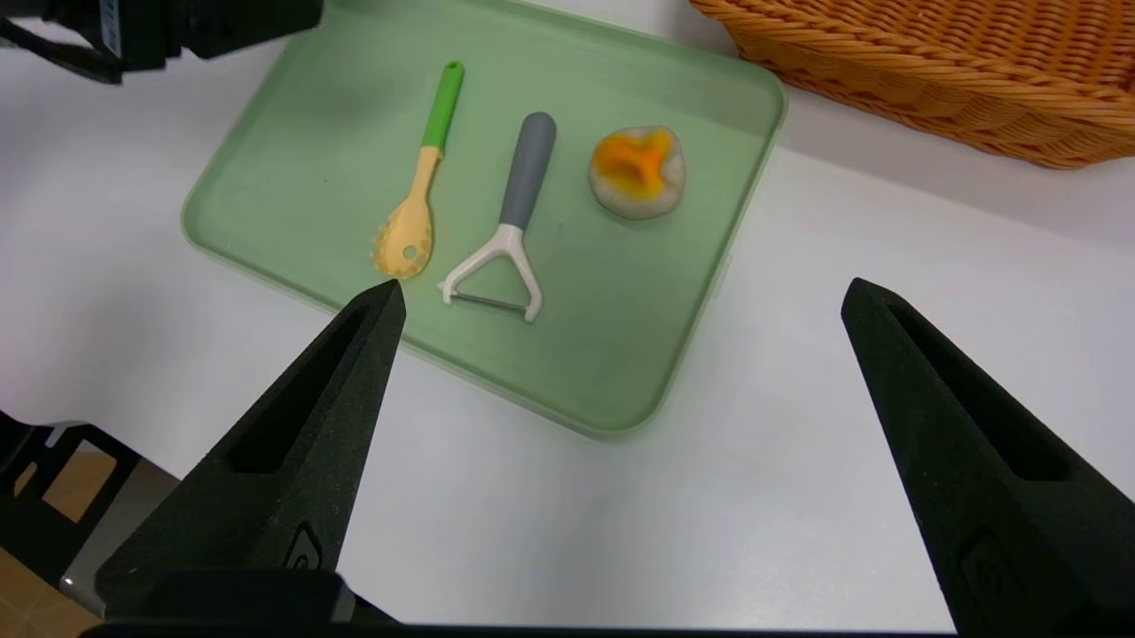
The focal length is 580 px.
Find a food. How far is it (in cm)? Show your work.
Location: (636, 160)
Edges: (589, 176), (685, 170)
Size in pixels = sqrt((685 - 589)^2 + (176 - 170)^2) = 96 px
True size: about 5.9 cm
Distance from the camera = focal length * true size / size in pixels = 580 * 5.9 / 96 = 35.6 cm
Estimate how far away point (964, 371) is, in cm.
8.6
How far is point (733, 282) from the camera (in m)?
0.36
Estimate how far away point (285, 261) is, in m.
0.41
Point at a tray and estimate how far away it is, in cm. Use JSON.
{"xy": [305, 180], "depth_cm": 42.9}
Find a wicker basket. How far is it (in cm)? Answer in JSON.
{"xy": [1003, 73], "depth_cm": 27.7}
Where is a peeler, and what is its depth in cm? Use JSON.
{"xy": [537, 129], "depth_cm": 38.5}
